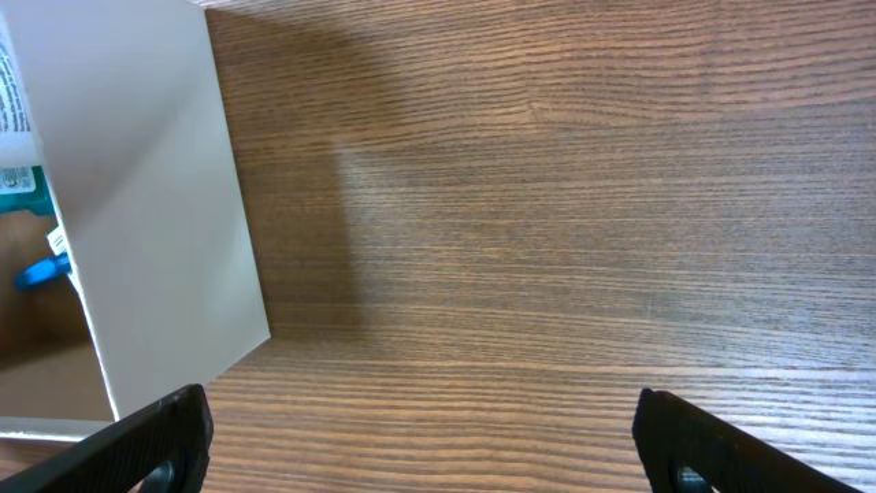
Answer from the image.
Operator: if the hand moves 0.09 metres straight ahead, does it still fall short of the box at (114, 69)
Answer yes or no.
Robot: yes
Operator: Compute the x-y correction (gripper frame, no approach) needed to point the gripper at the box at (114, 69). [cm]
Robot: left by 12.7 centimetres, up by 6.2 centimetres
